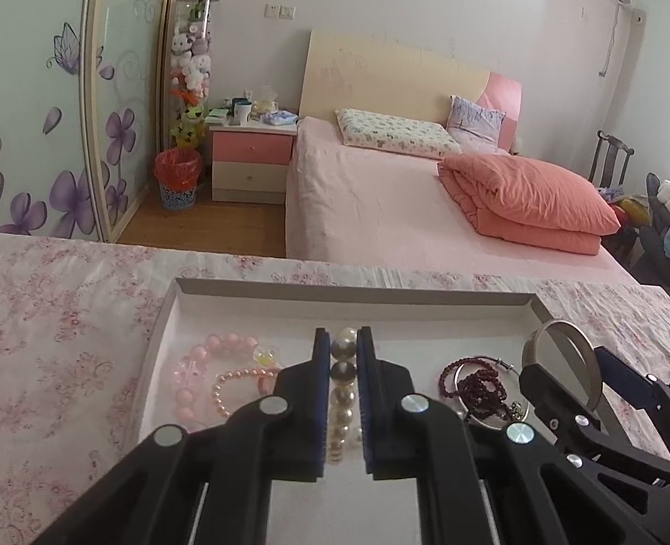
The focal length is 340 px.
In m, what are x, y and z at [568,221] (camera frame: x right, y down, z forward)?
(0.869, -0.178, 1.056)

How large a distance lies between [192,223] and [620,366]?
5.911 feet

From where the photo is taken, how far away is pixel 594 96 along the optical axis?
1.995 m

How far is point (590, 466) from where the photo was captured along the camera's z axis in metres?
0.077

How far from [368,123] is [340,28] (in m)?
0.664

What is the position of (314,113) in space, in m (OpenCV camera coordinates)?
(-0.123, -0.940, 1.883)

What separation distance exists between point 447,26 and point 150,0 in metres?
1.772

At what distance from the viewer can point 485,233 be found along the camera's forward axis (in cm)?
113.4

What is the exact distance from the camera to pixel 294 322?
0.261m

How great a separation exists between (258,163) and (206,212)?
391 millimetres

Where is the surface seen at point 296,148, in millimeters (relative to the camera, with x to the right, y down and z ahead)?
(-200, -632, 1674)

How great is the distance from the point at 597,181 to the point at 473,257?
1.977 metres

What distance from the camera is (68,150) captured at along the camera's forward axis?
3.066 ft

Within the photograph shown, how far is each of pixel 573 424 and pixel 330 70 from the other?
205.5 cm

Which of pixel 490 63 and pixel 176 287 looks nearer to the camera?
pixel 176 287

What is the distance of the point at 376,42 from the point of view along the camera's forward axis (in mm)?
1680

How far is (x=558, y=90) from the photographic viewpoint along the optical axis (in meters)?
1.970

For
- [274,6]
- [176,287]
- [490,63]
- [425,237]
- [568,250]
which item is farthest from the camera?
[490,63]

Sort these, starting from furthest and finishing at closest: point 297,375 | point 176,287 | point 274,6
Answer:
point 274,6
point 176,287
point 297,375

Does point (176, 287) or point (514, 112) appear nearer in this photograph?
point (176, 287)

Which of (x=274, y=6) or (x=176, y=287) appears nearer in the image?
(x=176, y=287)

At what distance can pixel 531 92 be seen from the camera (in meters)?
1.979

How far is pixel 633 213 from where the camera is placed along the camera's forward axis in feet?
5.131
